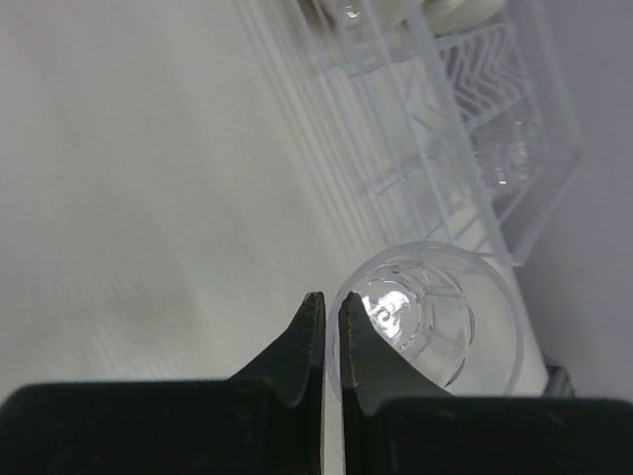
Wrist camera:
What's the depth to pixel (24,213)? 21 cm
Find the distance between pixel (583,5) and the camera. 49 cm
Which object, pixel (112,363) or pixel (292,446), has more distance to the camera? pixel (112,363)
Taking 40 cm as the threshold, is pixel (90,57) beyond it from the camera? no
